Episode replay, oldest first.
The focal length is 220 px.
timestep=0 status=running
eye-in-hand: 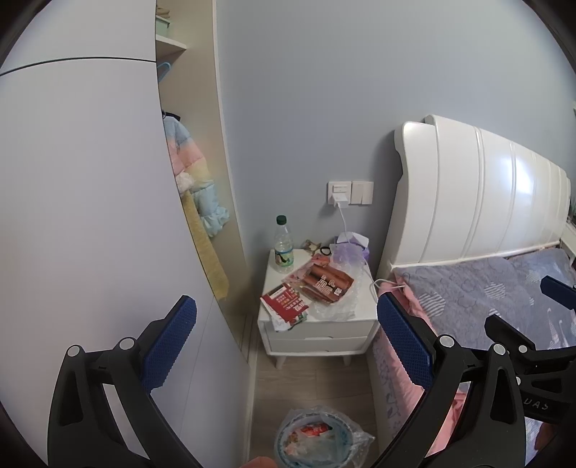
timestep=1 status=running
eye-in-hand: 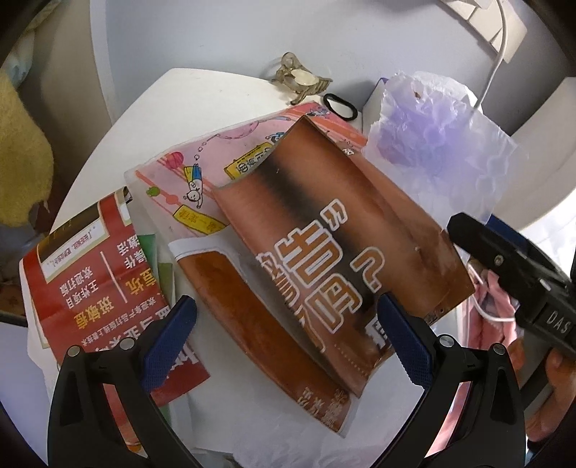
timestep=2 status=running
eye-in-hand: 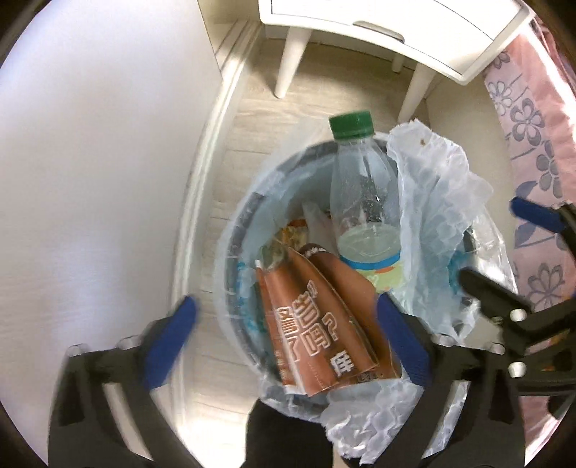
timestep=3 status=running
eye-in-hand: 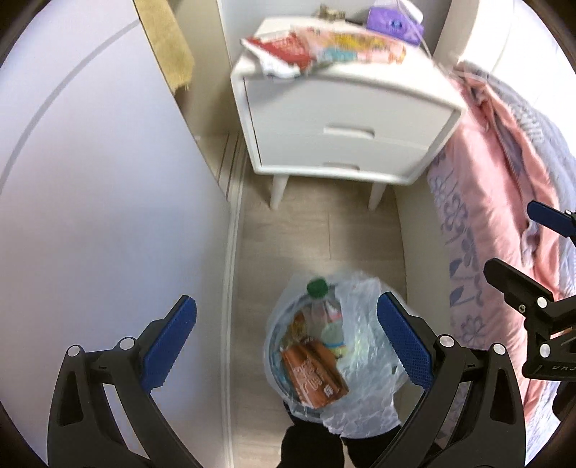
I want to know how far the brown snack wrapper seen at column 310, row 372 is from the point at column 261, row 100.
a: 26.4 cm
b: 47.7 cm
b
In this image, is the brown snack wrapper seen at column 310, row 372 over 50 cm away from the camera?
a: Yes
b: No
b
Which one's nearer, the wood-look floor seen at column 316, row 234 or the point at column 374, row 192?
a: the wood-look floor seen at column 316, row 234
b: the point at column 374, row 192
b
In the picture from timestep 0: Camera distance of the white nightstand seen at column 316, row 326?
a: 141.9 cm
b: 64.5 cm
b
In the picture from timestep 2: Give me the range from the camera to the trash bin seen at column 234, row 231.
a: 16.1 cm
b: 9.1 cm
a
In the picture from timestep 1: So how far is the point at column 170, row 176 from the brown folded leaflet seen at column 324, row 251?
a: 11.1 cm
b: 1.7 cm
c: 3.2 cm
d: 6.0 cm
a
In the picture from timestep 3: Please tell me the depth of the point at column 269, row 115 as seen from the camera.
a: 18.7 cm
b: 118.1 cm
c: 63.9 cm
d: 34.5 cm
d
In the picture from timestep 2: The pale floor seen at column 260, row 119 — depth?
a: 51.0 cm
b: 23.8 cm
a
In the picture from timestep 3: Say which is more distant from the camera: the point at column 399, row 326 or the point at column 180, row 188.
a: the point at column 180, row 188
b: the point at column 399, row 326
a
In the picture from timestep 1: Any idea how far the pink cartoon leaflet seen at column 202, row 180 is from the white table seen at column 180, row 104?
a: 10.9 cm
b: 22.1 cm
a
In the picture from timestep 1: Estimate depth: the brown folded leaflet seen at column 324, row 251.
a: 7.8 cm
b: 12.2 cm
b
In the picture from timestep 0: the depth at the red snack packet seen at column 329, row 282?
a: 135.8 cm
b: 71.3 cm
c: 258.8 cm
b
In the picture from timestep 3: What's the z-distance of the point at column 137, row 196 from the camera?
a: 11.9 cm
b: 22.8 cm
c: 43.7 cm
b
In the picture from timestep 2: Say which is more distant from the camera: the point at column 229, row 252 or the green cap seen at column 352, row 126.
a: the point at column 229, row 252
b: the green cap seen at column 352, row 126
a
